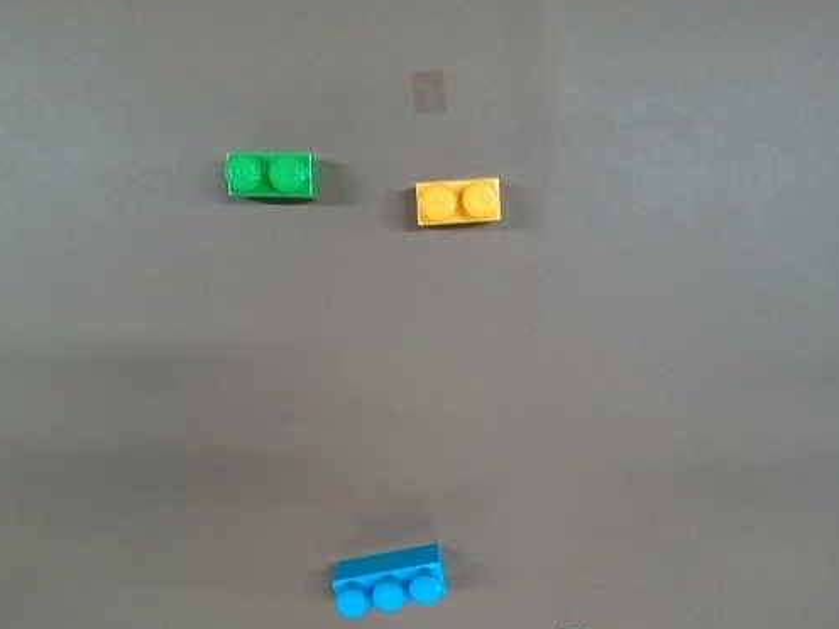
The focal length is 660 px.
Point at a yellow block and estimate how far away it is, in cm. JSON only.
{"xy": [460, 200], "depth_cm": 48.5}
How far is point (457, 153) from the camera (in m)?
0.51
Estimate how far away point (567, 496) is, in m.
0.58
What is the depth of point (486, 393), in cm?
55.8
